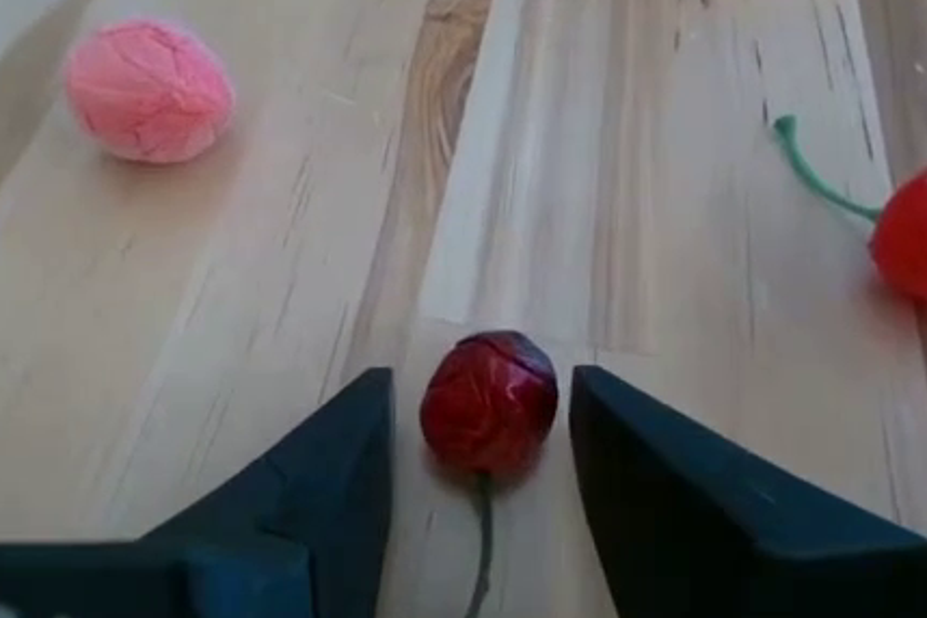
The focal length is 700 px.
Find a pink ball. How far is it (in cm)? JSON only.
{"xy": [150, 93], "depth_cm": 13.1}
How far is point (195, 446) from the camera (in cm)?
11.6
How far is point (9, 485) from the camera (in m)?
0.11
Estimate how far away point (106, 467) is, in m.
0.12
